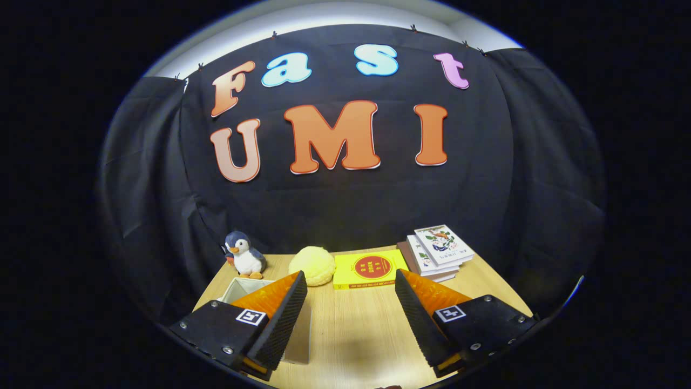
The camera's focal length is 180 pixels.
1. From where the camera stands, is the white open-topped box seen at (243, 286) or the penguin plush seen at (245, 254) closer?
The closer one is the white open-topped box.
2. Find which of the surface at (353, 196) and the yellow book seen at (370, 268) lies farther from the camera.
My answer is the surface at (353, 196).
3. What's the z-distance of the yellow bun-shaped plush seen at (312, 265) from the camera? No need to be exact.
The depth is 20 inches.
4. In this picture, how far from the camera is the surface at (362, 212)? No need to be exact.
Around 30 inches.
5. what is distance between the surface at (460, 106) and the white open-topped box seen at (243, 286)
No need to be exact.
They're about 44 inches apart.
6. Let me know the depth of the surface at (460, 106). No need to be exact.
Close to 23 inches.
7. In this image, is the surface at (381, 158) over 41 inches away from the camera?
no
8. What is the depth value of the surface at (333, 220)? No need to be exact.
30 inches or so.
